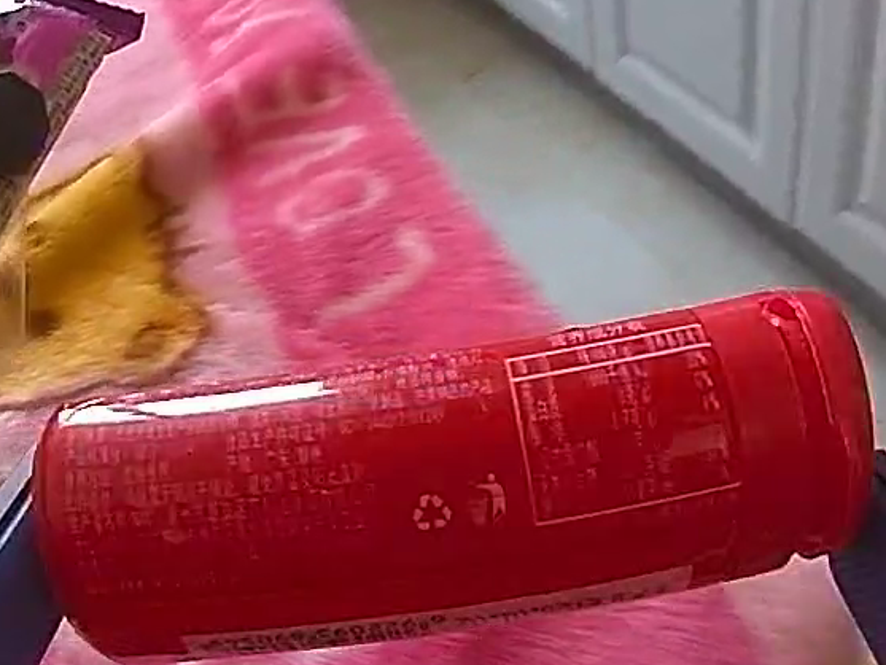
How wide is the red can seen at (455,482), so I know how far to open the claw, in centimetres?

Approximately 2.9 cm.

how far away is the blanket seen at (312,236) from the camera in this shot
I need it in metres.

Approximately 0.350 m.

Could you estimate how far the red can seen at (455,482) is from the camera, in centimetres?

Approximately 9.4 cm.

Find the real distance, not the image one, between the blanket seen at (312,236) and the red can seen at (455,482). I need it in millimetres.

Approximately 262 mm.

